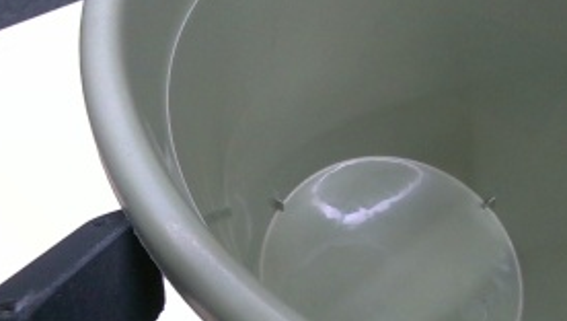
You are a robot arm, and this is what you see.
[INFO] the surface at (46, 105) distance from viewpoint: 14.0 inches
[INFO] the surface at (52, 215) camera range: 11.9 inches
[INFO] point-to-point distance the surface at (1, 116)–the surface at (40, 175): 2.6 inches
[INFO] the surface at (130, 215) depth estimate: 3.0 inches
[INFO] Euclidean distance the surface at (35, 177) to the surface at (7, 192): 0.7 inches
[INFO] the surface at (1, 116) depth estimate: 13.9 inches
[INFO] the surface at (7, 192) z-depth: 12.4 inches
